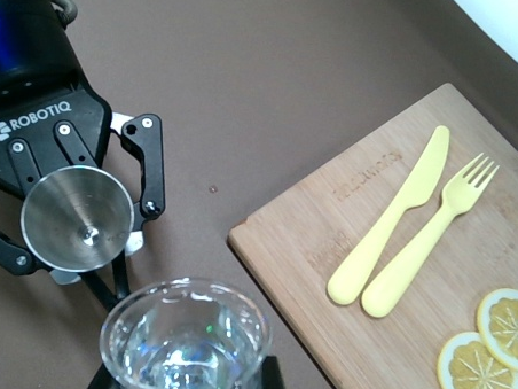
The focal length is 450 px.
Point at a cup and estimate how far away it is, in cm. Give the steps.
Location: (183, 344)
Edge pixels: (119, 384), (260, 384)
Apparent size = 260 − 119 = 141 px
Actual size ≈ 4.4 cm
Depth = focal length × actual size / apparent size = 450 × 4.4 / 141 = 14.0 cm
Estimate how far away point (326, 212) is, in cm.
33.2
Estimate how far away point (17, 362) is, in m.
0.30
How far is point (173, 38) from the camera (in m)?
0.39
